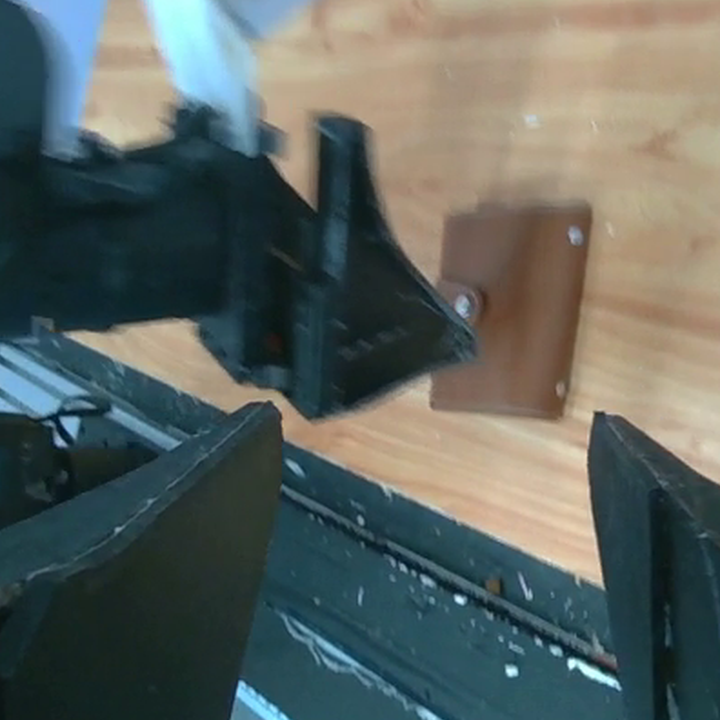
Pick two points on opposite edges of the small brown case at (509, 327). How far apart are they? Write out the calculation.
Physical span ≈ 10.4 cm
Opposite edges: (502, 413), (519, 206)
Span in the image = √((519 - 502)² + (413 - 206)²) = 208 px
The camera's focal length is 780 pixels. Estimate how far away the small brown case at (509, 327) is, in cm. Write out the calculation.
Depth = focal length · physical span / span in the image = 780 · 10.4 / 208 = 39.0 cm
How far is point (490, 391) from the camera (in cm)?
37.9
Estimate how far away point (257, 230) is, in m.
0.252
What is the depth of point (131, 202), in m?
0.240
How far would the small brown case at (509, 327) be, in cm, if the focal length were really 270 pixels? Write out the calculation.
Depth = focal length · physical span / span in the image = 270 · 10.4 / 208 = 13.5 cm
